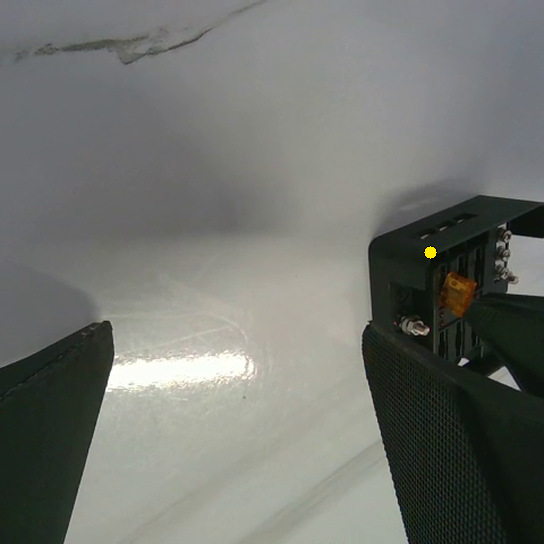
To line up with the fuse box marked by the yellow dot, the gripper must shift right.
